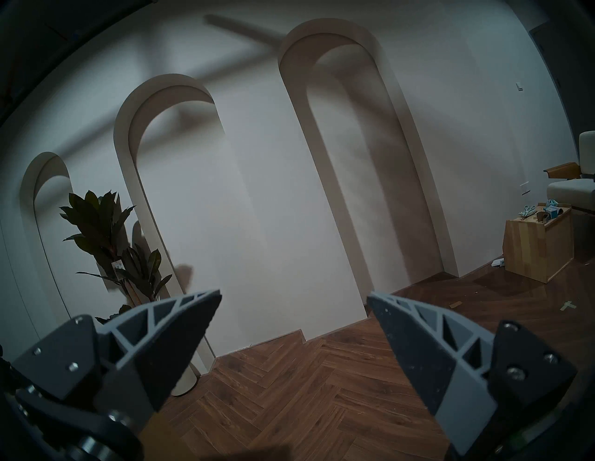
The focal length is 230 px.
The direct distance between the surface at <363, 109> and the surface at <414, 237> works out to 1.088 meters.
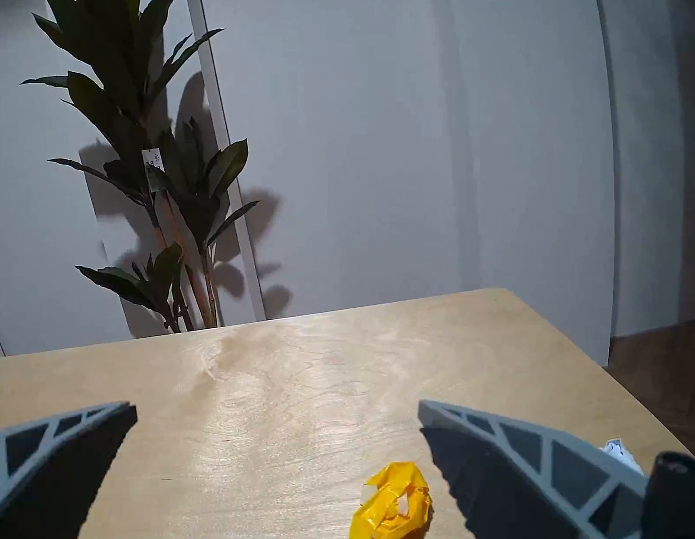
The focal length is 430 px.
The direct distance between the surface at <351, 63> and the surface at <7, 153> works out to 1.392 meters.
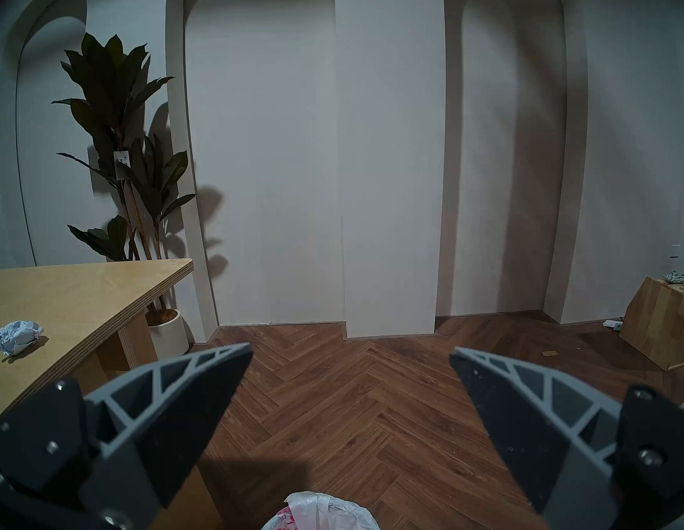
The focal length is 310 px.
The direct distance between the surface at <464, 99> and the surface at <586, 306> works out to 1.392 meters.
